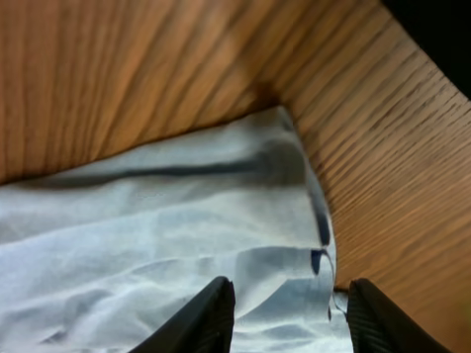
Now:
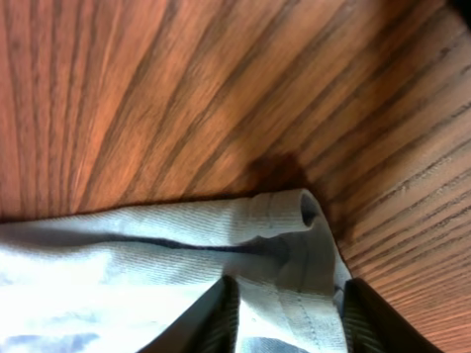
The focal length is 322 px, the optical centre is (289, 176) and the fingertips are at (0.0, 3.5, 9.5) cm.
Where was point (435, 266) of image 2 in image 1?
[376, 163]
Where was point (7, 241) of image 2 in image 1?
[36, 189]
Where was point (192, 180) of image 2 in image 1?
[197, 113]
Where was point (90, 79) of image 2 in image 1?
[124, 36]
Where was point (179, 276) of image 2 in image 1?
[190, 196]
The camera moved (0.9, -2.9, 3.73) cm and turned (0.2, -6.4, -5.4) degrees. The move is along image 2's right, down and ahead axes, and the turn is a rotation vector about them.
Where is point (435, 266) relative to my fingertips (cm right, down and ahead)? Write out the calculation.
Match in image 1: (376, 163)
Lens distortion: small
With the camera's turn undone = (376, 163) rotated by (-0.2, 6.4, 5.4) degrees = (417, 174)
Disparity in y = 174 − 266 = -92 px
Pixels from centre = 174 − 176 = -2 px
Depth = (focal length × move down − pixels from centre × move ahead) / disparity = (322 × (-2.9) − (-2) × 3.73) / (-92) = (-933.8 − (-7.46)) / (-92) = -926.34 / (-92) = 10.1 cm
Right of the camera = (x − centre x) × depth / focal length = (435 − 289) × 10.1 / 322 = 4.6 cm
Down from the camera = (y − centre y) × depth / focal length = (266 − 176) × 10.1 / 322 = 2.8 cm
Offset = (right, down, depth) − fingertips = (4.6, 2.8, 10.1) − (0.0, 3.5, 9.5) = (4.6, -0.7, 0.6) cm
Would closing now pinch that exact spot? maybe
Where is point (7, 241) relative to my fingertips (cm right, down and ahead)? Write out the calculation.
Match in image 1: (36, 189)
Lens distortion: small
With the camera's turn undone = (36, 189) rotated by (-0.2, 6.4, 5.4) degrees = (90, 169)
Disparity in x = 90 − 7 = 83 px
Pixels from centre = 90 − 289 = -199 px
Depth = (focal length × move right − pixels from centre × move ahead) / disparity = (322 × 0.9 − (-199) × 3.73) / 83 = (289.8 − (-742.27)) / 83 = 1032.07 / 83 = 12.4 cm
Right of the camera = (x − centre x) × depth / focal length = (7 − 289) × 12.4 / 322 = -10.9 cm
Down from the camera = (y − centre y) × depth / focal length = (241 − 176) × 12.4 / 322 = 2.5 cm
Offset = (right, down, depth) − fingertips = (-10.9, 2.5, 12.4) − (0.0, 3.5, 9.5) = (-10.9, -1.0, 2.9) cm
Would closing now pinch that exact spot? no
